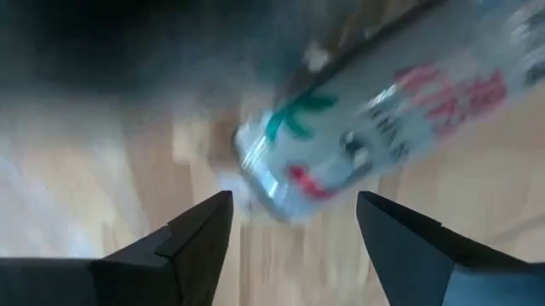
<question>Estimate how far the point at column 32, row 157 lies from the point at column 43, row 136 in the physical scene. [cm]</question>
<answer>My estimate is 1.8 centimetres.</answer>
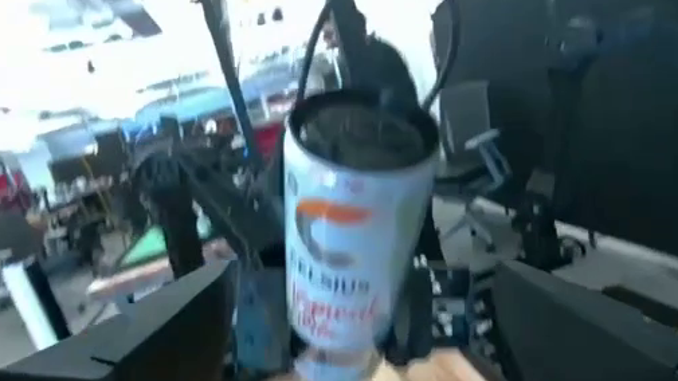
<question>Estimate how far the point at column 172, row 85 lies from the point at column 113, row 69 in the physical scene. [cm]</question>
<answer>My estimate is 57.8 centimetres.</answer>
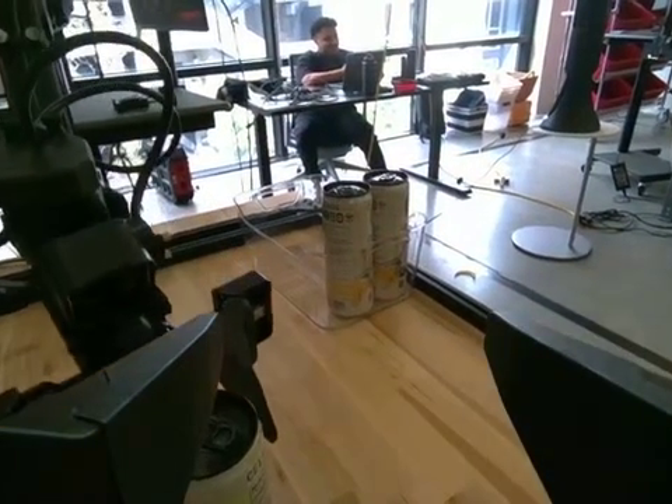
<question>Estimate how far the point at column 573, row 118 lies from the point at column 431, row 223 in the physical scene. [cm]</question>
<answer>My estimate is 99.8 centimetres.</answer>
